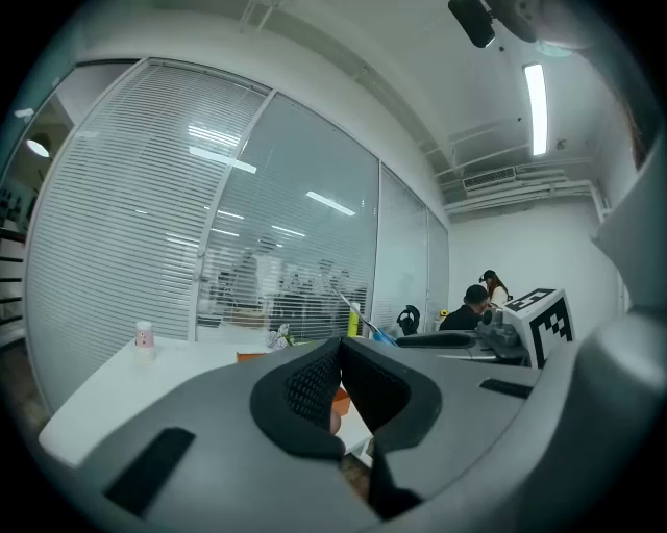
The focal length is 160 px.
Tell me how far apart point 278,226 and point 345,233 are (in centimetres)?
43.5

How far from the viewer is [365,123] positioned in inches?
50.80

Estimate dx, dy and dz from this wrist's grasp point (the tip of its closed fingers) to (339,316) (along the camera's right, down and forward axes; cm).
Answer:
(1.9, 27.5, 84.2)

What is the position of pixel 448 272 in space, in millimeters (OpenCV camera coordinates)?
(2085, 143, 2520)

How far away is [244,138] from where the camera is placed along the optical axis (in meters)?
0.622

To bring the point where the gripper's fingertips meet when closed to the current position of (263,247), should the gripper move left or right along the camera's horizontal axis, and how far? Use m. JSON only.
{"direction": "left", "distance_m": 0.347}

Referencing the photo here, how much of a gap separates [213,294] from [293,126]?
1071 millimetres

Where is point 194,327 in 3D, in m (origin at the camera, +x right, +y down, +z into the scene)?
(-0.566, 0.255, 0.484)

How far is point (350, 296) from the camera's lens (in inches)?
39.92

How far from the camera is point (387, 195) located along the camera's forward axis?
1363 millimetres

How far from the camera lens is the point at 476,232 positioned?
2.391 m

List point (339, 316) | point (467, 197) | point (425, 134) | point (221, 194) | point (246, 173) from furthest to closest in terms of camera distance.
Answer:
point (467, 197)
point (425, 134)
point (339, 316)
point (246, 173)
point (221, 194)

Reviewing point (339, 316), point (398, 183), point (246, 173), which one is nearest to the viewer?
point (246, 173)

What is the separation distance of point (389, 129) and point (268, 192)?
1917 millimetres

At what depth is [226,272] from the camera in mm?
599

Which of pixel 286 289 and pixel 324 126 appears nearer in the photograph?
pixel 286 289

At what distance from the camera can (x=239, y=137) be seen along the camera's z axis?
0.608 meters

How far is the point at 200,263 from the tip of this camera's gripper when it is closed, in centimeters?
69.3

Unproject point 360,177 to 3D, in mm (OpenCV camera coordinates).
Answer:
(197, -687, 1137)

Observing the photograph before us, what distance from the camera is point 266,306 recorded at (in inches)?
27.38

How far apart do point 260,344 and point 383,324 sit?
958 millimetres

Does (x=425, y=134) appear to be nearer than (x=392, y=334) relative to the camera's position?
No

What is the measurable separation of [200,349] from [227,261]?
14.64 inches

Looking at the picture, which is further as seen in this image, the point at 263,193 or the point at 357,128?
the point at 357,128

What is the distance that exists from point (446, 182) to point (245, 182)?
3.536 meters

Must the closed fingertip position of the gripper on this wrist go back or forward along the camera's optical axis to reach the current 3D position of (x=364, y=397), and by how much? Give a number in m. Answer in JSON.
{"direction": "back", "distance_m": 0.038}

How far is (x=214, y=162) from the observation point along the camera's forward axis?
548 millimetres
